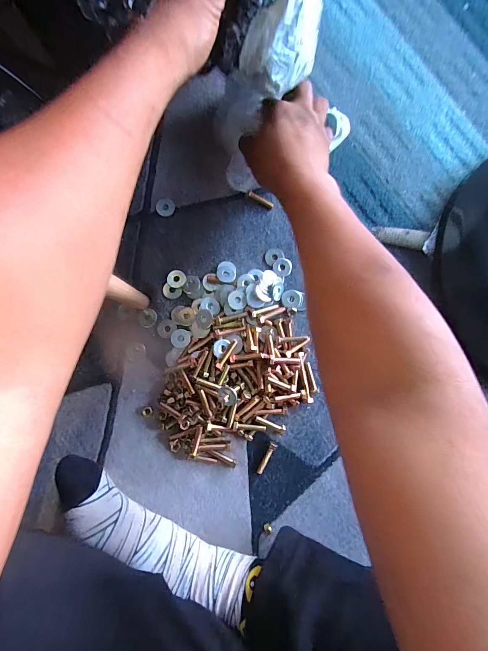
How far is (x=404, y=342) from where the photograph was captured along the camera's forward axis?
7.93 inches

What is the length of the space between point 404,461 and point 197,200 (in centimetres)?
39.0

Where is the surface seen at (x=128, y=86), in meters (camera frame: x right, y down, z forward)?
(-0.075, -0.154, 0.212)

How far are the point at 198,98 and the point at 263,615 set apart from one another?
1.995 ft

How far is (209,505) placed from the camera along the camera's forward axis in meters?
0.405

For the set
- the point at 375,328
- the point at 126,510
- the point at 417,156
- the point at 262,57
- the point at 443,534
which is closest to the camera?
the point at 443,534

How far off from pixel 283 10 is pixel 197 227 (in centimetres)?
23.2

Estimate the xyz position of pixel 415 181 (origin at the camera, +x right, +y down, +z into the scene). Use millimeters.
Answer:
(230, -193, 443)

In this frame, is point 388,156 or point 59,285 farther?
point 388,156

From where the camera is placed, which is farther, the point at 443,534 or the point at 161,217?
the point at 161,217

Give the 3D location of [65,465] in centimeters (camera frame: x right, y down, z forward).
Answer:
(-17.9, 14.0, 33.0)

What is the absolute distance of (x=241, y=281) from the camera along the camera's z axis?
42.3 cm

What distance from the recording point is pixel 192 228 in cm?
43.9

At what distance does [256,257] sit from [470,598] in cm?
37.1

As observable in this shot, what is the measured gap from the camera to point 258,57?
29.9 cm

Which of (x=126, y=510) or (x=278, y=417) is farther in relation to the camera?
(x=278, y=417)

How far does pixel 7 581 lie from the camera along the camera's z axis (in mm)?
232

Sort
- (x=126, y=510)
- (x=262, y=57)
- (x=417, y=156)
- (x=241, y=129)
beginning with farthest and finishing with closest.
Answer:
(x=417, y=156) > (x=241, y=129) > (x=126, y=510) > (x=262, y=57)

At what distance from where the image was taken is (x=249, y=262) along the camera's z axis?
0.436 metres

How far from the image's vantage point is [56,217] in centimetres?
15.5

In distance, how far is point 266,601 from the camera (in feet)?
1.016

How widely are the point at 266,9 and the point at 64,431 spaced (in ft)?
1.573

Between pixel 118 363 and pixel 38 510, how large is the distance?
0.195m
